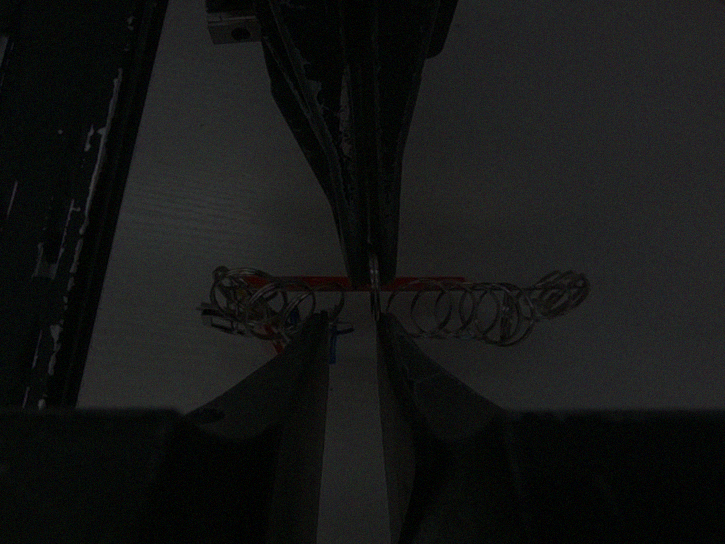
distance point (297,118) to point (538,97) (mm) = 204
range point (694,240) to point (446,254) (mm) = 160
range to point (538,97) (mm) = 303
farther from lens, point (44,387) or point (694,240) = point (694,240)
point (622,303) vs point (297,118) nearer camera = point (297,118)
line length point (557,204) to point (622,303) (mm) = 70
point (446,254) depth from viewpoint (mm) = 278
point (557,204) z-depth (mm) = 293
